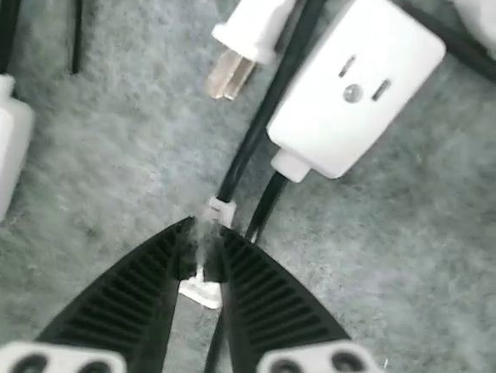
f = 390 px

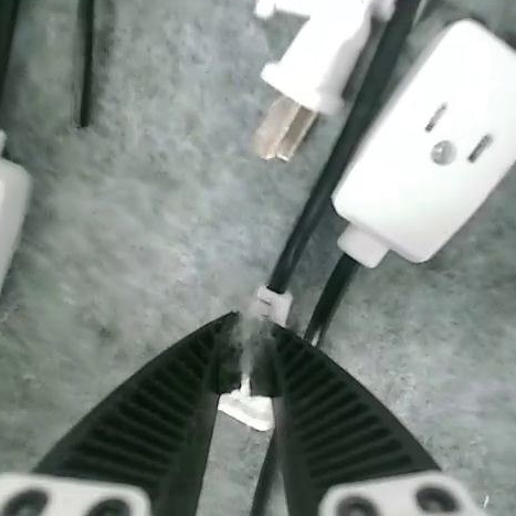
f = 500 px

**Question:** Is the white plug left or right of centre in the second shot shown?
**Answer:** right

